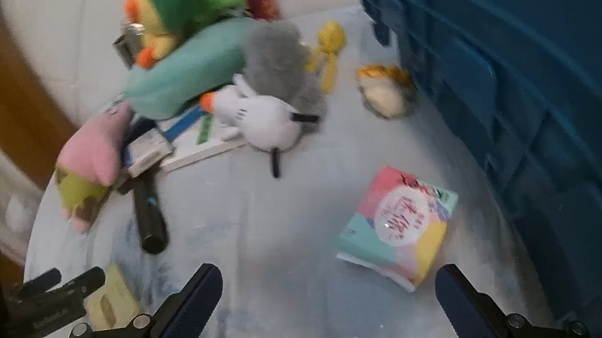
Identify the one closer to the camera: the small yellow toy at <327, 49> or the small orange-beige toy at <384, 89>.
The small orange-beige toy.
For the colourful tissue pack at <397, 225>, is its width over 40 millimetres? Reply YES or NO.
YES.
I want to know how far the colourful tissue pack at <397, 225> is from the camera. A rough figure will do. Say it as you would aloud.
One hundred ninety millimetres.
